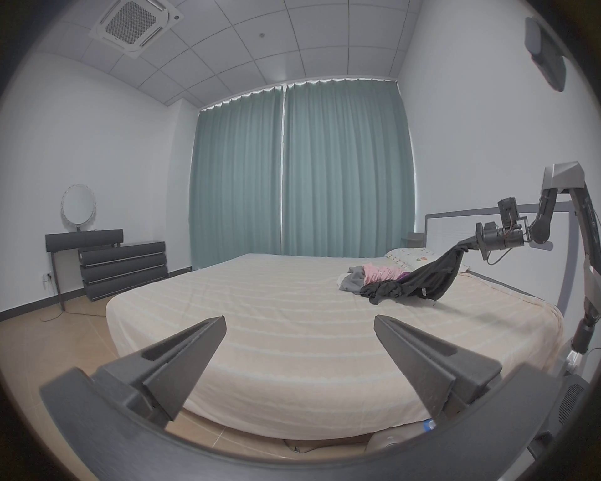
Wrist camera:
The spot at 439,235 appears at a camera distance of 1.2 meters.
Seen from the camera, the spot at 224,204 lies at a depth of 2.2 meters.
From the viewpoint of this photo, the spot at 172,266 is 2.1 meters away.
The range from the camera to the spot at 292,245 is 2.0 meters.
The spot at 332,278 has a depth from the camera of 1.0 meters.
